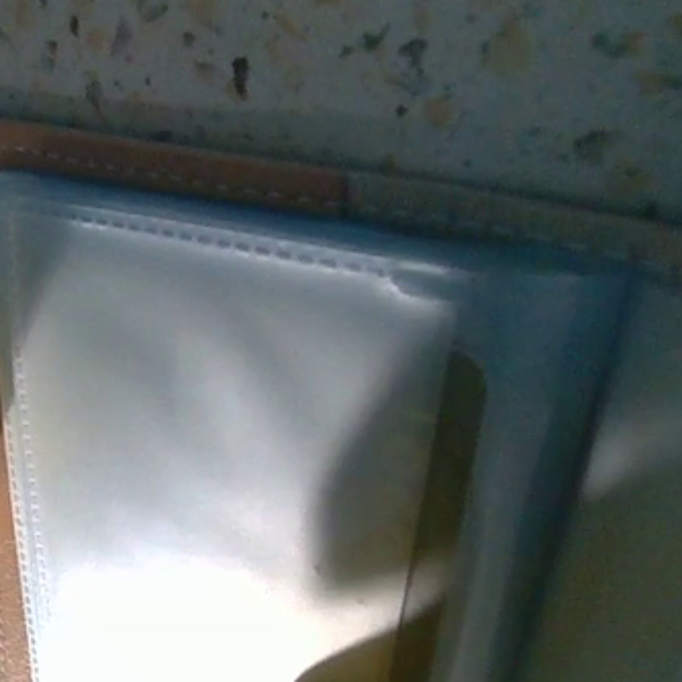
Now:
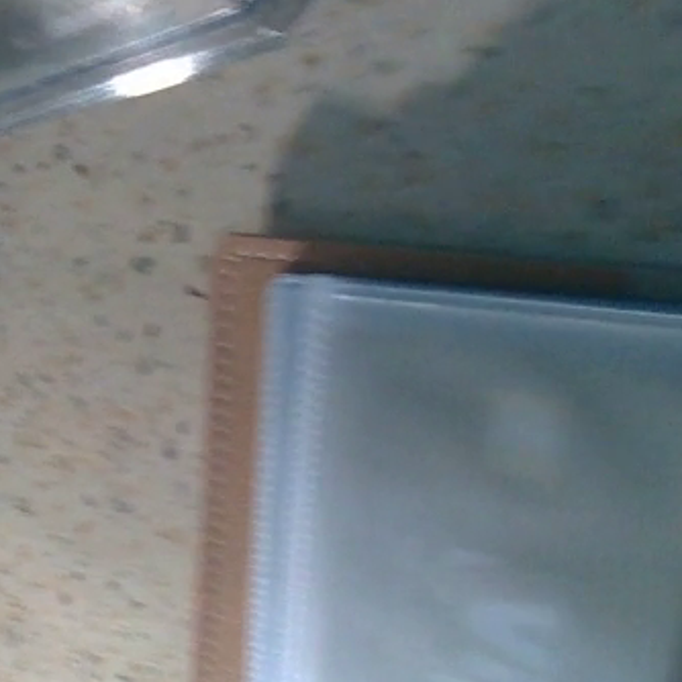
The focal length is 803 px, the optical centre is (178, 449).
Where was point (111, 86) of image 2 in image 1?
out of view
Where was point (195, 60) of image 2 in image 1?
out of view
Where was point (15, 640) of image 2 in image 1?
out of view
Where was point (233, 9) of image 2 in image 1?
out of view
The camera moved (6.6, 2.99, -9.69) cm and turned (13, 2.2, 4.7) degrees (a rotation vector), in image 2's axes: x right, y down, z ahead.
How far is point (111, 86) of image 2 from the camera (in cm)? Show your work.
Match in image 1: out of view, so can't triangulate
Estimated depth ≈ 13.6 cm
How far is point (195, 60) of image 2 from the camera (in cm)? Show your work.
Match in image 1: out of view, so can't triangulate
Estimated depth ≈ 12.6 cm
